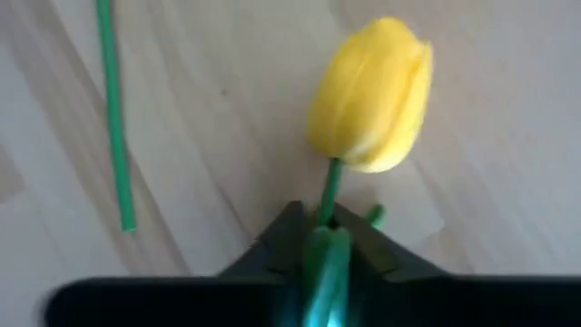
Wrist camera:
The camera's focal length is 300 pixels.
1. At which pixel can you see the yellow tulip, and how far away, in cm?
(372,95), 8.1 centimetres
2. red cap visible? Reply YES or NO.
NO
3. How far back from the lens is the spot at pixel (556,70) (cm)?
10.1
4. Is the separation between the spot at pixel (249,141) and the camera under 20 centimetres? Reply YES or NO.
YES
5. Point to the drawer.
no drawer in this image
